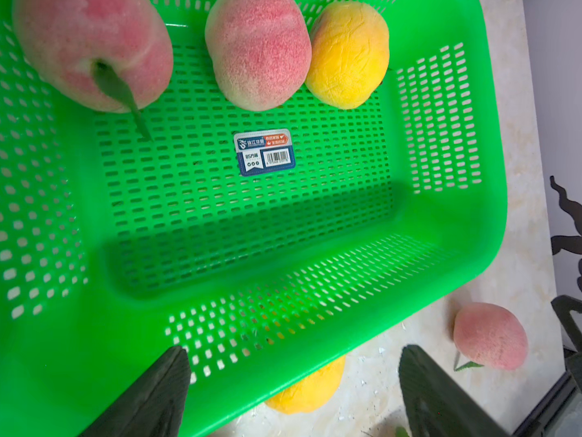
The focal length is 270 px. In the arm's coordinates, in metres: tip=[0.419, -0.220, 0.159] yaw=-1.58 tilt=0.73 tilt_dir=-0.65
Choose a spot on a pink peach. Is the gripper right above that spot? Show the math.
Pink peach: at (85, 18)
Going straight down, the gripper lands at: (213, 298)
Error right in the image: about -0.074 m
Error up in the image: about 0.134 m
Image right, in the arm's axes = (cos(yaw), sin(yaw)) = (cos(-1.58), sin(-1.58)) = (-0.009, -1.000)
Image up, in the arm's axes = (-sin(yaw), cos(yaw)) = (1.000, -0.009)
Move = error right * image right + error up * image up = -0.074 * (-0.009, -1.000) + 0.134 * (1.000, -0.009) = (0.135, 0.073) m
Target = tip + move = (0.419, -0.220) + (0.135, 0.073) = (0.554, -0.147) m
Distance to move = sqrt(0.135^2 + 0.073^2) = 0.153 m
Lined up (within 0.02 m)? 0.153 >= 0.02, so no
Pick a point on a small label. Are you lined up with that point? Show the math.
Small label: at (264, 149)
Going straight down, the gripper lands at: (213, 298)
Error right in the image: about 0.044 m
Error up in the image: about 0.112 m
Image right, in the arm's axes = (cos(yaw), sin(yaw)) = (cos(-1.58), sin(-1.58)) = (-0.009, -1.000)
Image up, in the arm's axes = (-sin(yaw), cos(yaw)) = (1.000, -0.009)
Move = error right * image right + error up * image up = 0.044 * (-0.009, -1.000) + 0.112 * (1.000, -0.009) = (0.112, -0.045) m
Target = tip + move = (0.419, -0.220) + (0.112, -0.045) = (0.531, -0.265) m
Distance to move = sqrt(0.112^2 + (-0.045)^2) = 0.121 m
Lined up (within 0.02 m)? 0.121 >= 0.02, so no
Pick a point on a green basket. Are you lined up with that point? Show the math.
Green basket: at (90, 247)
Going straight down, the gripper lands at: (213, 298)
Error right in the image: about -0.076 m
Error up in the image: about 0.035 m
Image right, in the arm's axes = (cos(yaw), sin(yaw)) = (cos(-1.58), sin(-1.58)) = (-0.009, -1.000)
Image up, in the arm's axes = (-sin(yaw), cos(yaw)) = (1.000, -0.009)
Move = error right * image right + error up * image up = -0.076 * (-0.009, -1.000) + 0.035 * (1.000, -0.009) = (0.036, 0.076) m
Target = tip + move = (0.419, -0.220) + (0.036, 0.076) = (0.455, -0.144) m
Distance to move = sqrt(0.036^2 + 0.076^2) = 0.084 m
Lined up (within 0.02 m)? 0.084 >= 0.02, so no
